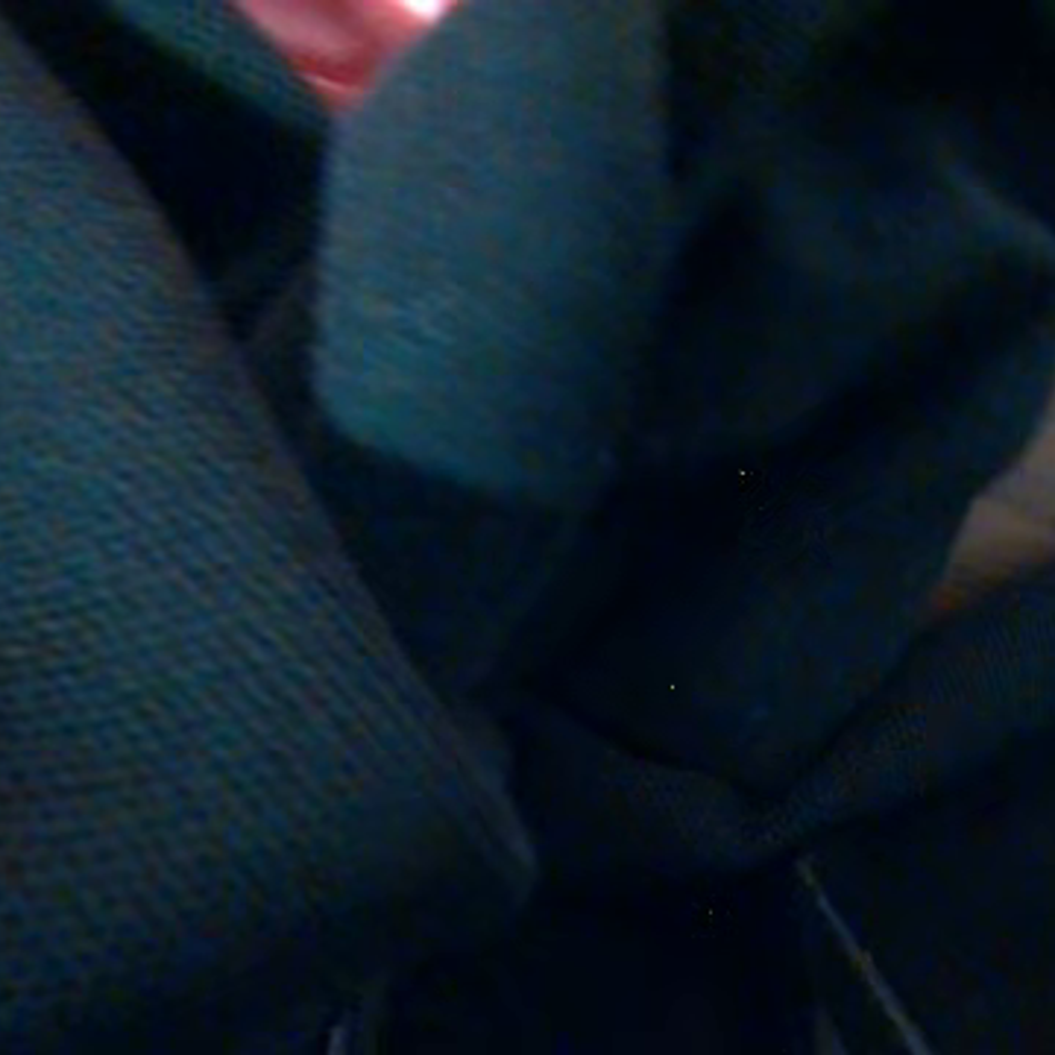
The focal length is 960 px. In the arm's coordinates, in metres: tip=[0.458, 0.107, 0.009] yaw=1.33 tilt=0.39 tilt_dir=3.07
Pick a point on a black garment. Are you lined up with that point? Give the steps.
Black garment: pixel (581, 748)
Where the gripper would land: (552, 844)
Offset right in the image ~ 0.003 m
Offset up in the image ~ 0.010 m
Image right, in the arm's axes = (cos(yaw), sin(yaw)) = (cos(1.33), sin(1.33)) = (0.238, 0.971)
Image up, in the arm's axes = (-sin(yaw), cos(yaw)) = (-0.971, 0.238)
Move = offset right * image right + offset up * image up = 0.003 * (0.238, 0.971) + 0.010 * (-0.971, 0.238) = (-0.009, 0.005) m
Target = tip + move = (0.458, 0.107) + (-0.009, 0.005) = (0.449, 0.112) m
Distance to move = sqrt((-0.009)**2 + 0.005**2) = 0.010 m
Lined up (within 0.02 m)? 0.010 < 0.02, so yes
